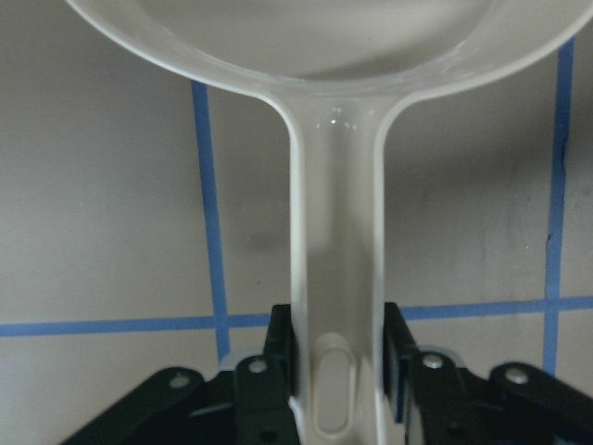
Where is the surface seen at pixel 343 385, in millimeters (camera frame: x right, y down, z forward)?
(14, 57, 151)

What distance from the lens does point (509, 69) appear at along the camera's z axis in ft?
0.504

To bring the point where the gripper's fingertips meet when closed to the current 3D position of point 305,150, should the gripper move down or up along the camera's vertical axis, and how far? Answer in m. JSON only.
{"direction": "up", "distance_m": 0.063}

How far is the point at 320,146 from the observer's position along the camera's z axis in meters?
0.156

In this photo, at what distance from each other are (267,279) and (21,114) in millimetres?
203

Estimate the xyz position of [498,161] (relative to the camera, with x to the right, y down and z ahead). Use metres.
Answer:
(0.131, -0.040, 0.292)

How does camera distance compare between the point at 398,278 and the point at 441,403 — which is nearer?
the point at 441,403

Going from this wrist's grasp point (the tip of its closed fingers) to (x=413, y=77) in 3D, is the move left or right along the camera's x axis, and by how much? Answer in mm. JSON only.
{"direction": "right", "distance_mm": 39}

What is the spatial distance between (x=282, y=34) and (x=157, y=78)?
125 mm

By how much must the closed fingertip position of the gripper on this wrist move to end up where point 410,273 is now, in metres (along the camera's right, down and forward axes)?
(0.064, -0.001, 0.149)

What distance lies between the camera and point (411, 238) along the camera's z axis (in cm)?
30.4

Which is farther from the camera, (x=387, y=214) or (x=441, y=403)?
(x=387, y=214)

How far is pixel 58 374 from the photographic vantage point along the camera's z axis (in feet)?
1.084

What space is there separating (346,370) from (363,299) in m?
0.025

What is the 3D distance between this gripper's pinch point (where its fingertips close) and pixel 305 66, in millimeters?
120

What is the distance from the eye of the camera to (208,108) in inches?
11.45

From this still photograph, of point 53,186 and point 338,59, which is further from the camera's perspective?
point 53,186

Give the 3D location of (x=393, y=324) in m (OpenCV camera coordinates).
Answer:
(0.028, 0.032, 0.135)

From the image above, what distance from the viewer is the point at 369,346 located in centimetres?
14.6

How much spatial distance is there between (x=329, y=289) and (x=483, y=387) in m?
0.062

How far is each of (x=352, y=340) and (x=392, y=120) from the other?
0.256 ft

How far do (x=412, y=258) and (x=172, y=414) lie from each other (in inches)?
9.28

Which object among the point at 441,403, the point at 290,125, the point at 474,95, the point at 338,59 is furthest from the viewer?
the point at 474,95

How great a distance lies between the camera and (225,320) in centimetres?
31.9

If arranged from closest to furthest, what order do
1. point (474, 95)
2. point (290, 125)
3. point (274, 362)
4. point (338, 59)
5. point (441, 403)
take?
1. point (441, 403)
2. point (274, 362)
3. point (290, 125)
4. point (338, 59)
5. point (474, 95)

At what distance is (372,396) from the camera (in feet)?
0.472

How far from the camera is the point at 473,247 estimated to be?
0.304 m
